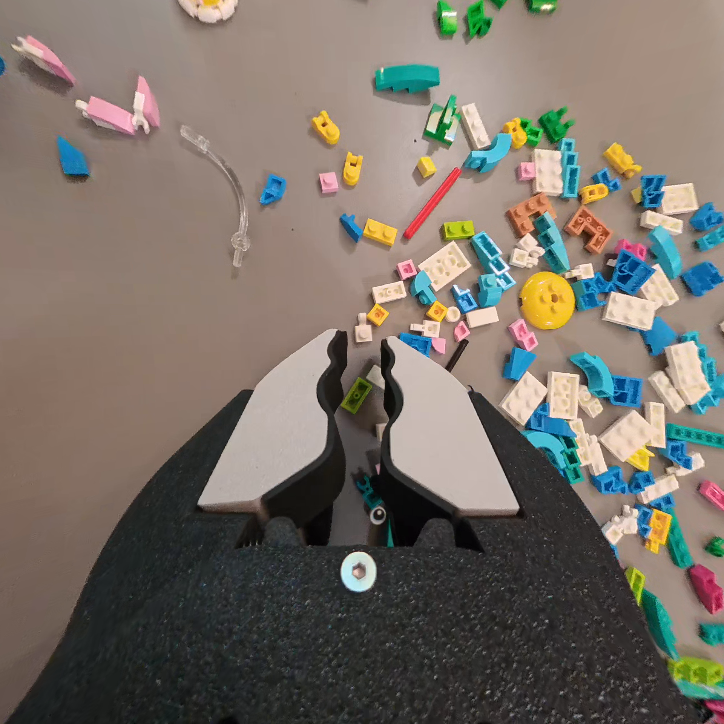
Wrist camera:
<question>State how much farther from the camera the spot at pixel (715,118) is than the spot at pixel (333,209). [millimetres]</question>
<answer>39 mm</answer>
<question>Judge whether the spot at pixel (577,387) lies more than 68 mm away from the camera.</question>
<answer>yes</answer>
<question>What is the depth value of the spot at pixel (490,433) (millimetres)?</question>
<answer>80 mm</answer>
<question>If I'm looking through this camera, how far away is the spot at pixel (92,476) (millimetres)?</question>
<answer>130 mm</answer>
